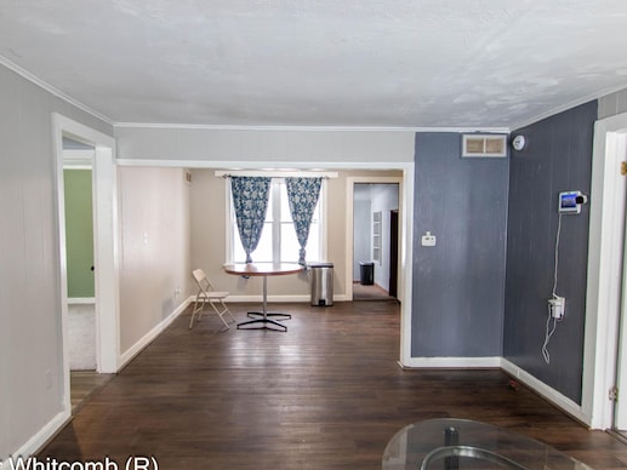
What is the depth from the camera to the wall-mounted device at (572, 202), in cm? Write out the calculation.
Edge pixels: (558, 201), (587, 201)
True size across the view ≈ 21.5 cm
Size in the image = 587 − 558 = 29 px
Focal length ≈ 370 px
Distance = focal length × true size / size in the image = 370 × 21.5 / 29 = 274.3 cm
